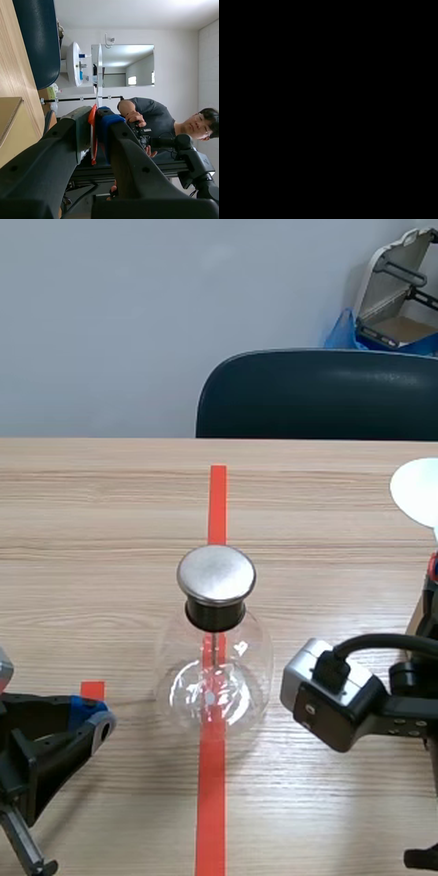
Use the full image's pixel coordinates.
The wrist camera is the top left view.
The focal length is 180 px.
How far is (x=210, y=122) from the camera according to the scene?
3.350 feet

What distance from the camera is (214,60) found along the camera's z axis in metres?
2.387

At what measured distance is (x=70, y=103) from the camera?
236.0 cm

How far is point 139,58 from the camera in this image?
2.863 m

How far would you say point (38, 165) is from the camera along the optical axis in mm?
67

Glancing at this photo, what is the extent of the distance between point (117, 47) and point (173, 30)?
0.879 metres

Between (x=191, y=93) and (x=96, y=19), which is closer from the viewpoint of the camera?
(x=96, y=19)

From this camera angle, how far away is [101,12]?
2.086 meters

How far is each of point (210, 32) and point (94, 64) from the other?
5.563 ft

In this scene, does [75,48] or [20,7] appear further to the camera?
[75,48]

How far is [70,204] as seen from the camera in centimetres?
89.9

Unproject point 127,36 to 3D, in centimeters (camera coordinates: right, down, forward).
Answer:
(27.1, -106.9, 260.5)

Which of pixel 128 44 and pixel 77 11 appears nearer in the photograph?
pixel 77 11

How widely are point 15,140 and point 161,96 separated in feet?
9.109

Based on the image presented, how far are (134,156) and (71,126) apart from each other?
0.122 ft

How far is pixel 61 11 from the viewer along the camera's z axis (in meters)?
2.035

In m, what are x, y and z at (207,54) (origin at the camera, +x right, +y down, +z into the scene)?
(1.405, -0.794, 2.527)
